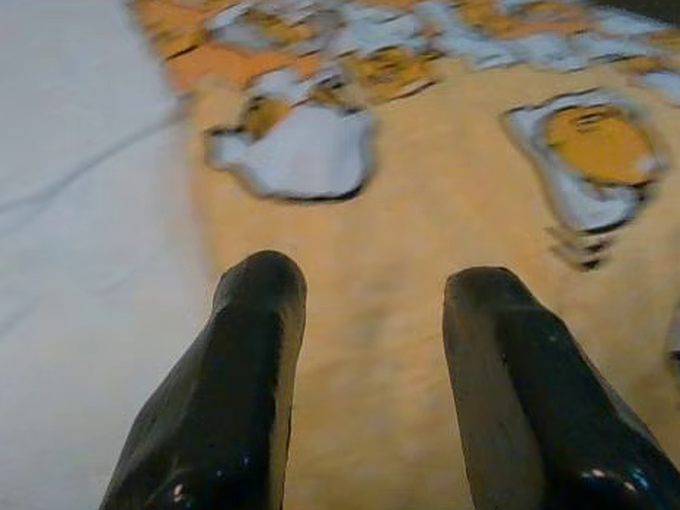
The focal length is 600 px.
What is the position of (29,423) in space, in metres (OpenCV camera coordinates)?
(-0.139, 0.076, 0.263)

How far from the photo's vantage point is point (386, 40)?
65.9 cm

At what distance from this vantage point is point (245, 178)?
0.368 m

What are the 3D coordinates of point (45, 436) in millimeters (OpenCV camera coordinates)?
(-131, 81, 262)

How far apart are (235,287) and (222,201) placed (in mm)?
278

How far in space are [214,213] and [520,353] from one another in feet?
0.996

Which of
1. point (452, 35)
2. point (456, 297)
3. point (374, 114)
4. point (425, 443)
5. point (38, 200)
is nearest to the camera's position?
point (456, 297)

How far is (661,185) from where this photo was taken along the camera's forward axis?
0.463m

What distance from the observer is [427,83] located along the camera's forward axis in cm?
55.5

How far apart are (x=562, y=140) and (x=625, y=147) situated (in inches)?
2.24

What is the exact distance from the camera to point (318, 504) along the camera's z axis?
0.929ft

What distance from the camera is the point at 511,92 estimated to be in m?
0.569

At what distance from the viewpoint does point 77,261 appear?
33.3 centimetres

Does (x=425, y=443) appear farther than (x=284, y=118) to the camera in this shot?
No

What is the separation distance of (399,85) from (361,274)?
0.862 ft

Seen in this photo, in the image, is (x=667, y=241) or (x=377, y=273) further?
(x=667, y=241)

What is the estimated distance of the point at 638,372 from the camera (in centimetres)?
37.5

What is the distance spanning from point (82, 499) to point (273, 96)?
312 millimetres

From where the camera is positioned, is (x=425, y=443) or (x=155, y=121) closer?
(x=425, y=443)

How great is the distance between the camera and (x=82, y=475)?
26.0 centimetres

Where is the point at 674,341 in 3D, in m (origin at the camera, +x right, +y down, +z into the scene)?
(0.218, 0.056, 0.391)

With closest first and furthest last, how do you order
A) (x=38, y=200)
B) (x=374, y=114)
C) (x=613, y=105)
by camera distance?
(x=38, y=200) → (x=374, y=114) → (x=613, y=105)

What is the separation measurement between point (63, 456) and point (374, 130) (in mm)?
301
